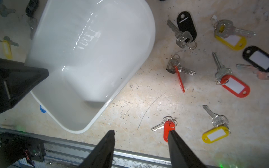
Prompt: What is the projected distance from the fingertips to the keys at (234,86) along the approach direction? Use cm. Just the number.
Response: 7.8

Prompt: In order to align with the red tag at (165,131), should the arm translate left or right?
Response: right

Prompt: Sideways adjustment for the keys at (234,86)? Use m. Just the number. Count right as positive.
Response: +0.161

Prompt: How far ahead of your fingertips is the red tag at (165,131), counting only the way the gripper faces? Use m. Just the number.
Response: 0.074

